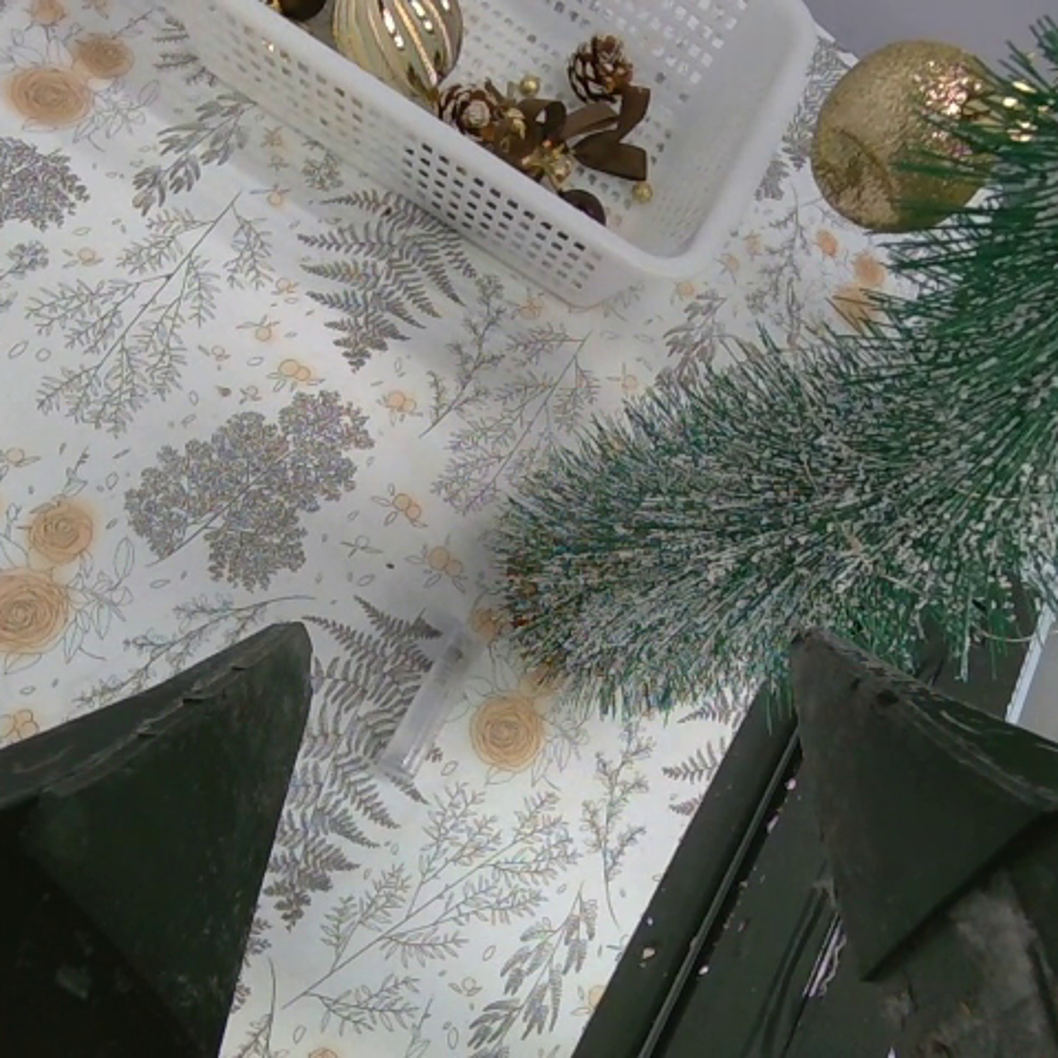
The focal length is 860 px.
Does the small brown pine cone near (600,67) fit in 0.09 m of space side to side? True or false? Answer: True
